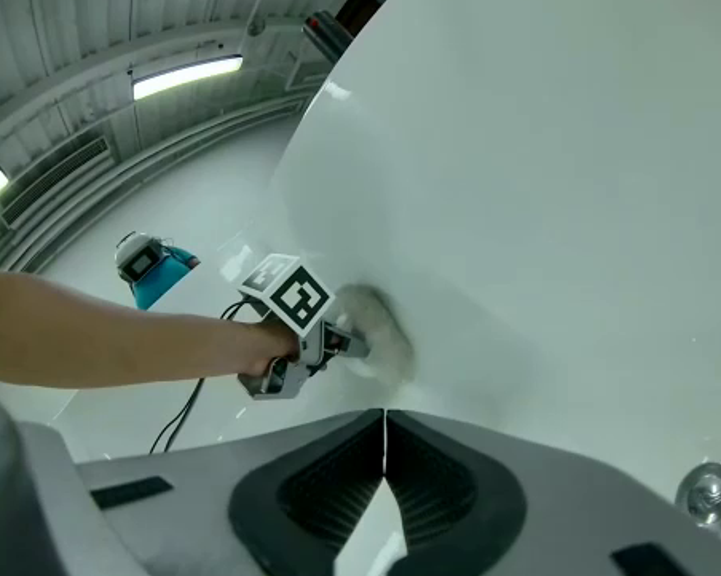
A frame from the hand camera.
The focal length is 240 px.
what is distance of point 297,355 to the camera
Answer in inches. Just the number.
11.7

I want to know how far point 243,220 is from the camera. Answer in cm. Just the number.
274.7

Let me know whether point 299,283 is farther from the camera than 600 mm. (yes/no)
no

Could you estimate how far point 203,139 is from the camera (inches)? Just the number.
99.7

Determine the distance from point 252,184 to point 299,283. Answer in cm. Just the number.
319.6

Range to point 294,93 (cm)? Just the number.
300.8

